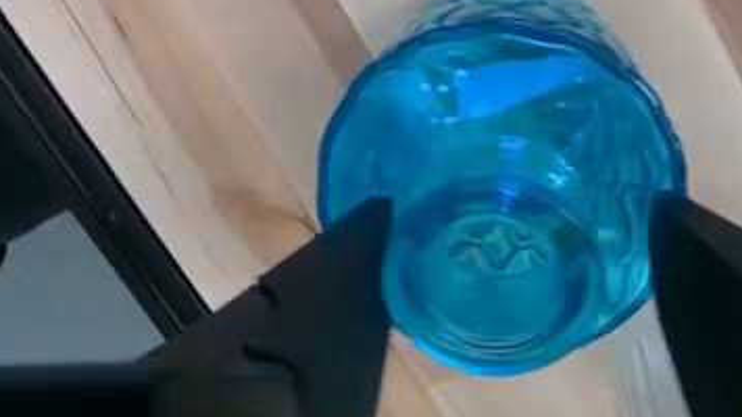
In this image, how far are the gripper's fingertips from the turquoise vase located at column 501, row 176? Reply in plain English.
The distance from the fingertips to the turquoise vase located at column 501, row 176 is 0.4 in.
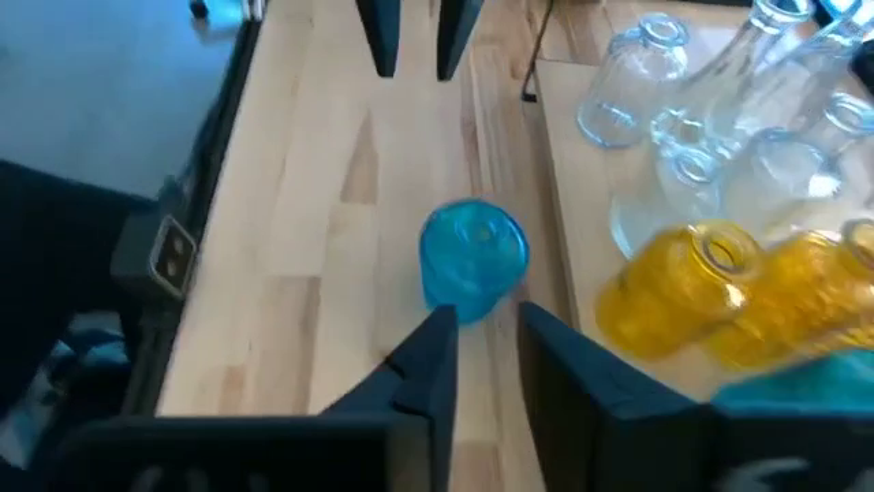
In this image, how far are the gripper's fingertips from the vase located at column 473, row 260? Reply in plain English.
The distance from the fingertips to the vase located at column 473, row 260 is 6.4 in.
